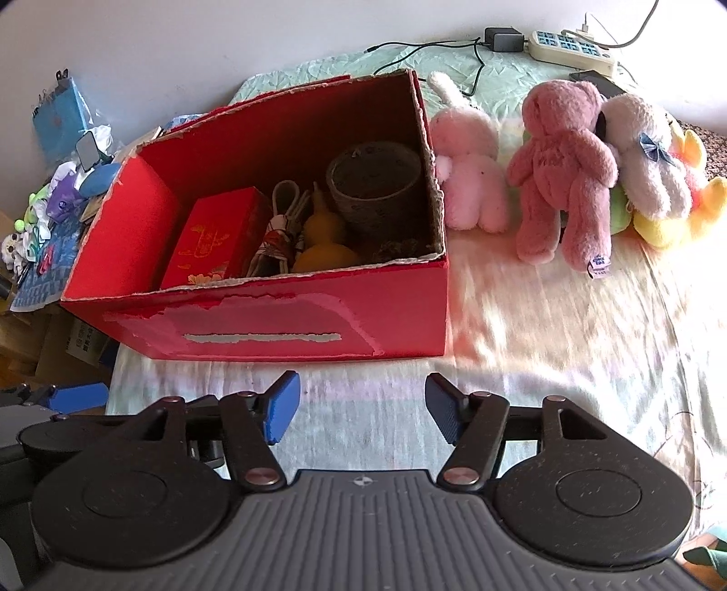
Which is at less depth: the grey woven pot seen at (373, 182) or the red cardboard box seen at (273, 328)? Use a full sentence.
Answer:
Of the grey woven pot seen at (373, 182) and the red cardboard box seen at (273, 328), the lower depth value goes to the red cardboard box.
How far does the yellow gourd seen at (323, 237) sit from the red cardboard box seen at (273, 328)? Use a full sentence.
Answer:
The red cardboard box seen at (273, 328) and the yellow gourd seen at (323, 237) are 3.6 in apart.
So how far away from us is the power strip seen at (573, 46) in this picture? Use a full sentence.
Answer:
The power strip seen at (573, 46) lies at roughly 14.2 in from the camera.
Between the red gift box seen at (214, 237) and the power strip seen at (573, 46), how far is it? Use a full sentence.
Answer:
Taking depth into account, the power strip seen at (573, 46) and the red gift box seen at (214, 237) are 23.4 in apart.
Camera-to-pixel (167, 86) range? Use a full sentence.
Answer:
Along the camera's viewing axis, pixel (167, 86) is 20.9 in out.
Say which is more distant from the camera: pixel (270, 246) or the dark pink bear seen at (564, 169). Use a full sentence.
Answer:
Of pixel (270, 246) and the dark pink bear seen at (564, 169), the one sitting further away is pixel (270, 246).
